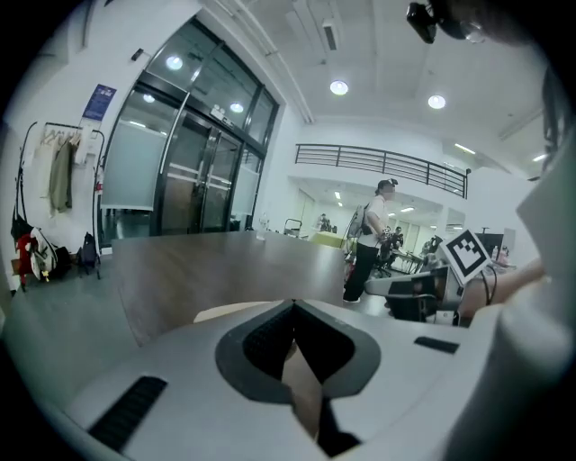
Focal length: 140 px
Operator: please estimate depth for the worktop seen at x=208, y=266
In meters, please. Answer in a sentence.
Robot: The camera is 0.40 meters from the worktop seen at x=208, y=266.
Operator: please estimate depth for the point at x=257, y=148
In meters, please. Answer in a sentence.
Robot: The camera is 3.36 meters from the point at x=257, y=148.
Operator: please estimate depth for the point at x=266, y=131
In meters, please. Answer in a sentence.
Robot: The camera is 3.66 meters from the point at x=266, y=131.
Operator: please estimate depth for the point at x=188, y=217
In meters, please. Answer in a sentence.
Robot: The camera is 2.31 meters from the point at x=188, y=217.
Operator: please estimate depth for the point at x=178, y=185
In meters, please. Answer in a sentence.
Robot: The camera is 1.98 meters from the point at x=178, y=185.
Operator: please estimate depth for the point at x=213, y=293
In meters, please. Answer in a sentence.
Robot: The camera is 0.27 meters from the point at x=213, y=293.
